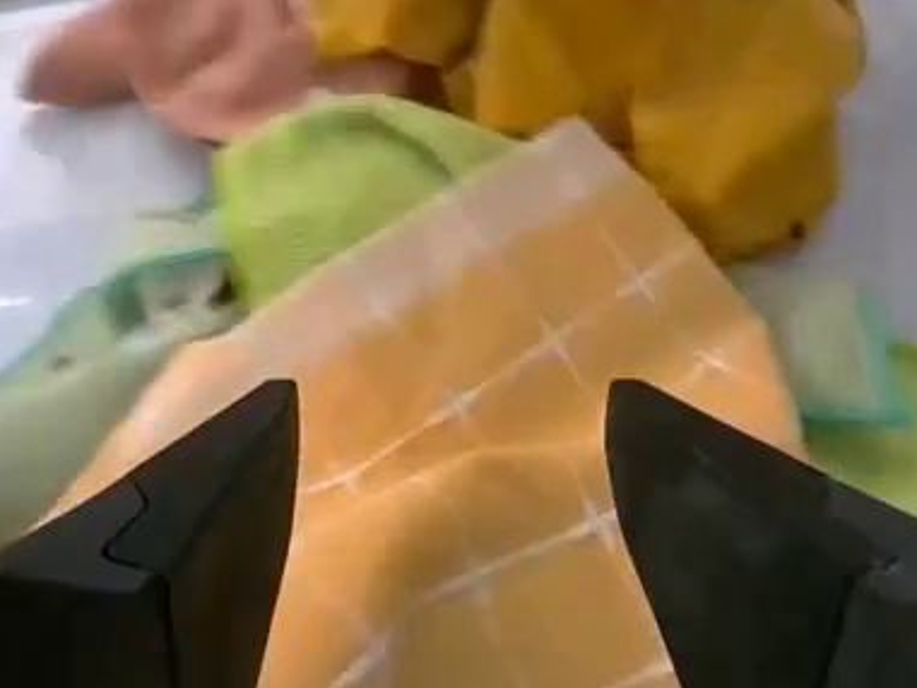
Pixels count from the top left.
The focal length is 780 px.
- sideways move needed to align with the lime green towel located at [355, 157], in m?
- 0.023 metres left
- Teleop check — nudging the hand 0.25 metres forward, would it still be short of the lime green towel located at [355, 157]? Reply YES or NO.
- NO
